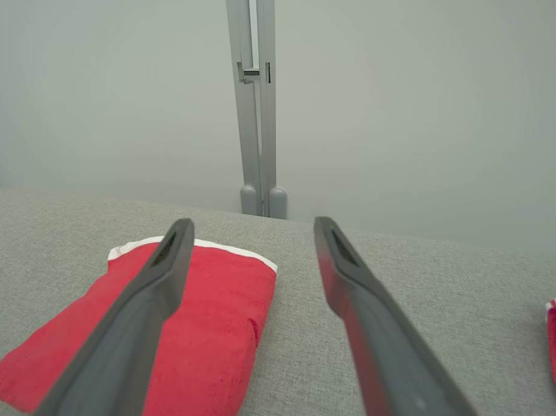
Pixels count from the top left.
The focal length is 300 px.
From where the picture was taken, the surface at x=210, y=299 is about 0.223 m away.
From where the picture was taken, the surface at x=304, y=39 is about 0.512 m away.
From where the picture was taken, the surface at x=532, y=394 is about 0.225 m away.
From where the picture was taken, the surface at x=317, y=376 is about 0.228 m away.
